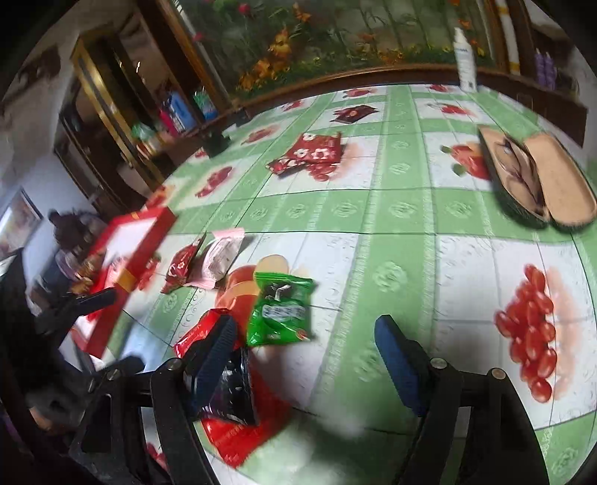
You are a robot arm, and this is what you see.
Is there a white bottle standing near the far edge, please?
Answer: Yes, there is.
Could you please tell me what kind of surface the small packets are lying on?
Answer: A table with a patterned tablecloth
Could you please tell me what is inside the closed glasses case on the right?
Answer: The case is actually open, not closed.
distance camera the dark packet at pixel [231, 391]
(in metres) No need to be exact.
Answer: It's roughly 0.10 m from the lens.
